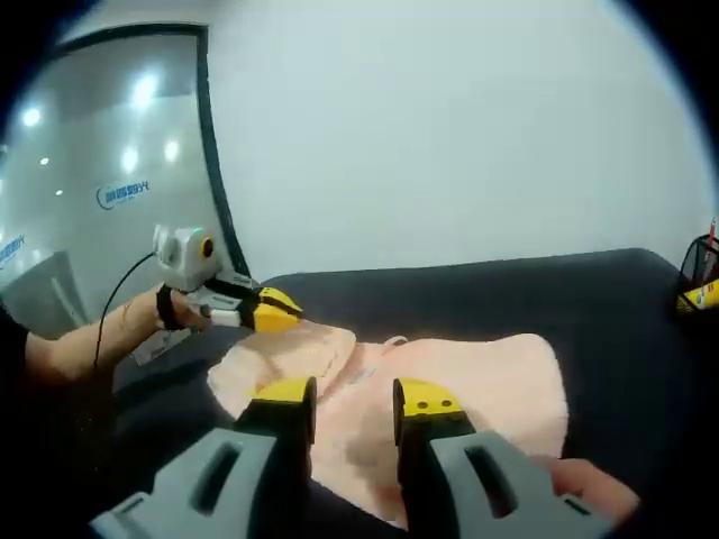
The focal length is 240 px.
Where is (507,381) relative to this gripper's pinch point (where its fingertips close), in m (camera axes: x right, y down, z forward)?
(0.099, 0.028, 0.008)

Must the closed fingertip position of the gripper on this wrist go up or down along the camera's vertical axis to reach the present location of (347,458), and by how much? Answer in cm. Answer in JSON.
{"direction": "down", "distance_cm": 8.8}

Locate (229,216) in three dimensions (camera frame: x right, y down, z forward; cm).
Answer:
(-57.0, -23.4, 92.3)

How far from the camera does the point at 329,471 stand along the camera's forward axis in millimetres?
128

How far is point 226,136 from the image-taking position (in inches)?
30.33

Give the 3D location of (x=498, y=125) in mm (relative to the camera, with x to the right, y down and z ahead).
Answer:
(281, -289, 350)

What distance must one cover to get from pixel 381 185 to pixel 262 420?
54.4 cm

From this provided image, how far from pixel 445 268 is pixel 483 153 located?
0.262 m

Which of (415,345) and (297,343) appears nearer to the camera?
(415,345)

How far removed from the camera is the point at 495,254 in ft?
1.498

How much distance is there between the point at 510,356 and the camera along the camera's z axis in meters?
0.154

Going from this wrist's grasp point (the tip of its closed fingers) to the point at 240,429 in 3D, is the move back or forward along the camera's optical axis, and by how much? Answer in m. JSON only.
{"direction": "back", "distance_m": 0.070}

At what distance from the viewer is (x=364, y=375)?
8.80 inches

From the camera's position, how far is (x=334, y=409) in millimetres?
194

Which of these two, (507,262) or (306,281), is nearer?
(507,262)

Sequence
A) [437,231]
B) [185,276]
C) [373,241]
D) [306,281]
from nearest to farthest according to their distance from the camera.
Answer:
[185,276]
[437,231]
[373,241]
[306,281]

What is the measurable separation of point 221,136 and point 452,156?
0.932 m

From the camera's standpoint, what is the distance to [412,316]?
0.337m

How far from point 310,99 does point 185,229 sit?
539 mm

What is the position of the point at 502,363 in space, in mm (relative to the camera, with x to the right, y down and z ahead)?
(116, 76, 154)

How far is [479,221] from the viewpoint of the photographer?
17.82 inches

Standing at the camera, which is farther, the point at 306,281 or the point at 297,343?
the point at 306,281

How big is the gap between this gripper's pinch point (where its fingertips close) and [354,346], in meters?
0.147

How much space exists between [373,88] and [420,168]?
0.774 feet

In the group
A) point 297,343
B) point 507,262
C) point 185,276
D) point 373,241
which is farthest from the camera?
point 373,241

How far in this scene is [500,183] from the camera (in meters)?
0.398

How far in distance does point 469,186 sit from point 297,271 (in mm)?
610
